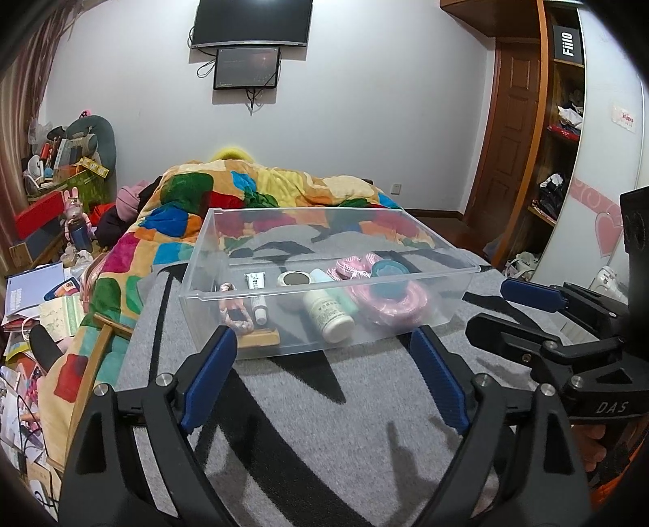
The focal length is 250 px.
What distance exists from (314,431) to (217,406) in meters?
0.071

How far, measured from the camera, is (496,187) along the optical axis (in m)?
1.769

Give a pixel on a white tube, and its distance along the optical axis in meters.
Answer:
(258, 298), 0.153 meters

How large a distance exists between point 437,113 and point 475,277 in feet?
6.514

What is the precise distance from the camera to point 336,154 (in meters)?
1.713

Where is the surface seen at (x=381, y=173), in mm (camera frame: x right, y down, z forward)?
(459, -724, 1904)

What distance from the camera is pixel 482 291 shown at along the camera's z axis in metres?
0.302

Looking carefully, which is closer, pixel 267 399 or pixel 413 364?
pixel 267 399

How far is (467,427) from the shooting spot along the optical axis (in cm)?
5.2

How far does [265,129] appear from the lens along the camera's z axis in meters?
1.462

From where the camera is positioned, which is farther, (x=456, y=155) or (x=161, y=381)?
(x=456, y=155)

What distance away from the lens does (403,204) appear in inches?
84.69

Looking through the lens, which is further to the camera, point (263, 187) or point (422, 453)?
point (263, 187)

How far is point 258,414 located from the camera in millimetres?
146

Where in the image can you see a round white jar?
[294,280]

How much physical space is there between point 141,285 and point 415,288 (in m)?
0.357

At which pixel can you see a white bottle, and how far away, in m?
(329, 314), 0.181 m

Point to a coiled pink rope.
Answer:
[390,296]

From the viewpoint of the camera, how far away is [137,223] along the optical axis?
0.526m

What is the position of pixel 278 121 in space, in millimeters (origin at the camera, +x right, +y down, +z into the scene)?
(-310, -941, 1450)

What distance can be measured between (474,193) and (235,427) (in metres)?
2.590

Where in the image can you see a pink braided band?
[235,314]

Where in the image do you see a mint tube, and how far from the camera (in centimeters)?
(339,292), 17.0 centimeters
